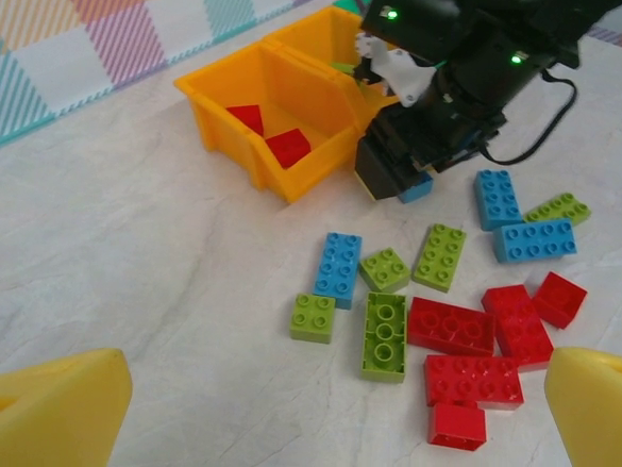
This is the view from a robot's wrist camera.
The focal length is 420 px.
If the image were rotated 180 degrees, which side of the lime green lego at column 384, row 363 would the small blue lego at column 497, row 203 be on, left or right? left
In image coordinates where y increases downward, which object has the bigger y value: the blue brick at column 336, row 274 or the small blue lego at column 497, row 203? the blue brick
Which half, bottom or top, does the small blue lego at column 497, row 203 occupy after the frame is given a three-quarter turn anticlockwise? bottom
